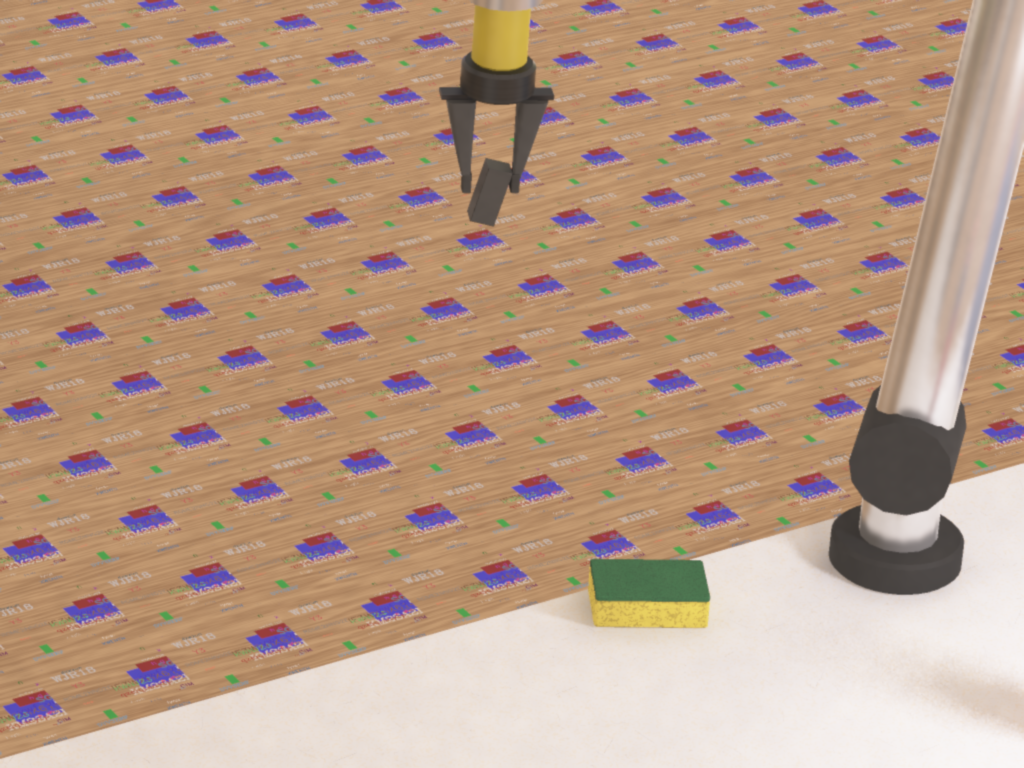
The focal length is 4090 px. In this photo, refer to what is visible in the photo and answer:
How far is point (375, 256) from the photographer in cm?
663.8

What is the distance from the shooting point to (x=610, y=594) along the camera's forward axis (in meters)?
3.98

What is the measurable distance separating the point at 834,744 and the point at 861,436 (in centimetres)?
34.6

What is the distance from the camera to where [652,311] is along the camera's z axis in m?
6.52

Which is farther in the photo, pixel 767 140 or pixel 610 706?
pixel 767 140

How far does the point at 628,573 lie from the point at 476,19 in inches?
22.15

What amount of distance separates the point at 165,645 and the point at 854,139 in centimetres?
207.6

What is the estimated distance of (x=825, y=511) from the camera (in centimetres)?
597.7

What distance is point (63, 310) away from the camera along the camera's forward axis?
6409 mm

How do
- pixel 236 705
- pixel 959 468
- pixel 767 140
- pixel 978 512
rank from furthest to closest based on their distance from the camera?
pixel 767 140 → pixel 959 468 → pixel 978 512 → pixel 236 705

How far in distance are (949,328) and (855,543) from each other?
26.4cm

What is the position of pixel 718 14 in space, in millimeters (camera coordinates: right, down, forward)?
(385, -689, 7614)

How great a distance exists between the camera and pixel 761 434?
6174mm

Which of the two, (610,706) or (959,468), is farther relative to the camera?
(959,468)

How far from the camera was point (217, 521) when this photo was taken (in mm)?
5854

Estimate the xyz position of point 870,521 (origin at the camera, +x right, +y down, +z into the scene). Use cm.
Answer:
(35.8, 13.7, 408.4)

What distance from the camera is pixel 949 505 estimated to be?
4.24 m

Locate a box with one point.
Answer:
[489,192]
